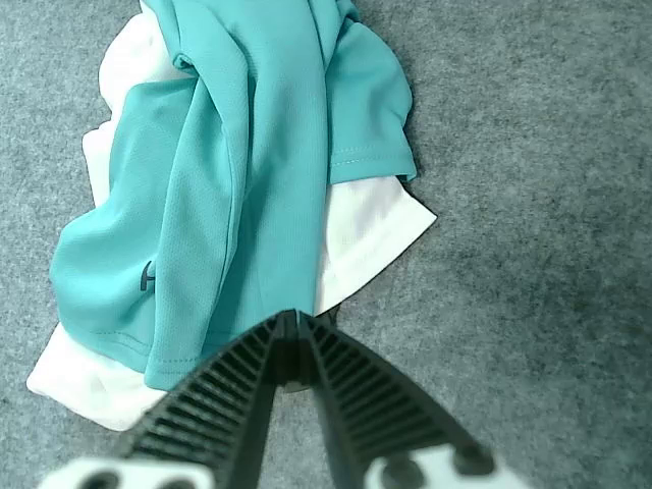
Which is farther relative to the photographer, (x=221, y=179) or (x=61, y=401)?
(x=61, y=401)

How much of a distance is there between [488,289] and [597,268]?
2.11 inches

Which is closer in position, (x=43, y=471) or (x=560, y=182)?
(x=560, y=182)

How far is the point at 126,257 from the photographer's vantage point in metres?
0.24

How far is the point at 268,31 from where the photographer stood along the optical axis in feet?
0.76

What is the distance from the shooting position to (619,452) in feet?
0.70

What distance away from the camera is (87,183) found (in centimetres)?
31.9

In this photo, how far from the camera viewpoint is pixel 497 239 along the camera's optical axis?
0.25m

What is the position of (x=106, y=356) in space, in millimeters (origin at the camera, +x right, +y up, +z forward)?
(-125, -63, 264)

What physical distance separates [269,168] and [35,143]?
0.22 meters

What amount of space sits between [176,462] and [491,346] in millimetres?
193

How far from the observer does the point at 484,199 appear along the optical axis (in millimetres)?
253

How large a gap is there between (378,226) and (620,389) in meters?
0.14

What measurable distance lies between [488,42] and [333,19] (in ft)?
0.32

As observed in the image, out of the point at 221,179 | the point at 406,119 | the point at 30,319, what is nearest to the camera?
the point at 221,179

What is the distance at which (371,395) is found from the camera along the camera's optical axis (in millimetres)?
95

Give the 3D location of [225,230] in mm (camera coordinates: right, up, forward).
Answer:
(-47, 7, 217)

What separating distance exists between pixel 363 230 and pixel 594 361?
5.13 inches

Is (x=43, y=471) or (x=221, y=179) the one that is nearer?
(x=221, y=179)

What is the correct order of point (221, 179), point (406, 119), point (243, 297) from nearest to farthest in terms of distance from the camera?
1. point (221, 179)
2. point (243, 297)
3. point (406, 119)

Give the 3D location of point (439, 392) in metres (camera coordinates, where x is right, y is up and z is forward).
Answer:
(0.059, -0.076, 0.237)

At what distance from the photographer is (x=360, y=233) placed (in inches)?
9.79

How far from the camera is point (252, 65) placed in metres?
0.23
